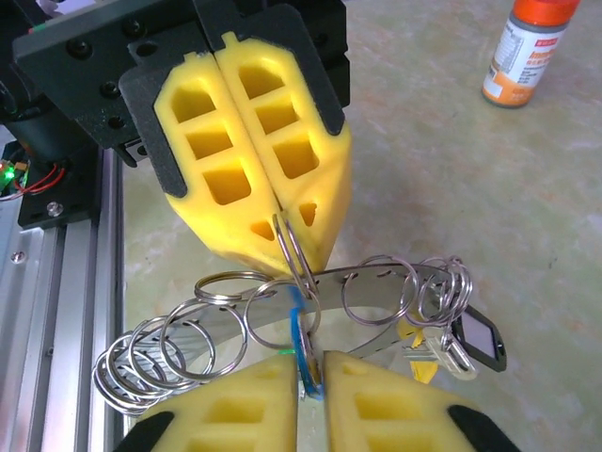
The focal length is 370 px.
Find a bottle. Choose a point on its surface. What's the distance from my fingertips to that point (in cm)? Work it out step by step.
Where the fingertips would meet: at (310, 370), depth ≈ 9.3 cm
Bottle: at (538, 23), depth ≈ 32.9 cm
Forward = object depth − fingertip depth = 32.9 − 9.3 = 23.6 cm
Right of the fingertips ≈ 21.2 cm
Down from the fingertips ≈ -22.1 cm
Distance = √(forward² + right² + down²) = √(23.6² + 21.2² + (-22.1)²) = 38.7 cm
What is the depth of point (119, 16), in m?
0.101
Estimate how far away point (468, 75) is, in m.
0.441
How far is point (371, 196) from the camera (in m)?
0.338
